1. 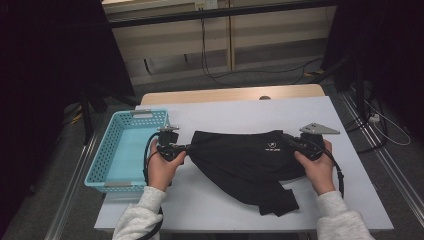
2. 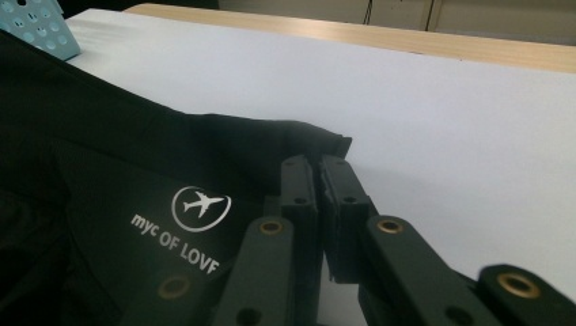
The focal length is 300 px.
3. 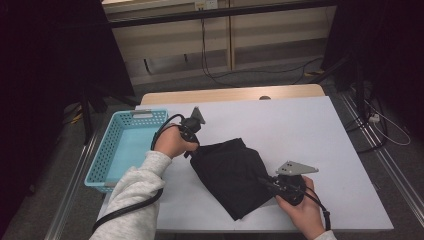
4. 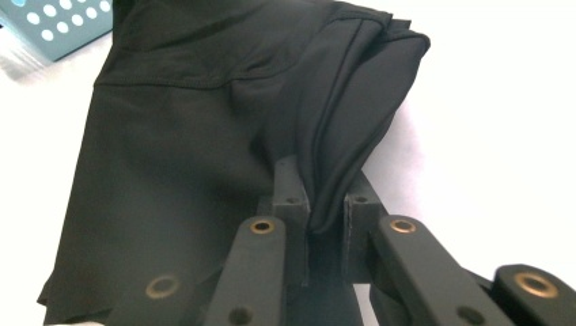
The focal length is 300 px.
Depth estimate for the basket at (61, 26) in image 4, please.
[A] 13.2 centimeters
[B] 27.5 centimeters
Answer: [B]
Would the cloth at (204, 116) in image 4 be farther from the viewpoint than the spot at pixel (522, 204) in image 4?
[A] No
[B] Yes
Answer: [B]
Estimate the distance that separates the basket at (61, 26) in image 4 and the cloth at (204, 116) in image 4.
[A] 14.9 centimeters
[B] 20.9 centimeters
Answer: [B]
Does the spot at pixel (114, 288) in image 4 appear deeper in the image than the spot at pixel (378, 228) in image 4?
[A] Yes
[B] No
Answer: [A]
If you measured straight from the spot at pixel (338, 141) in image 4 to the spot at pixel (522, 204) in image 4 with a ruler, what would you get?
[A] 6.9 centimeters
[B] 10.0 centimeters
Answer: [B]
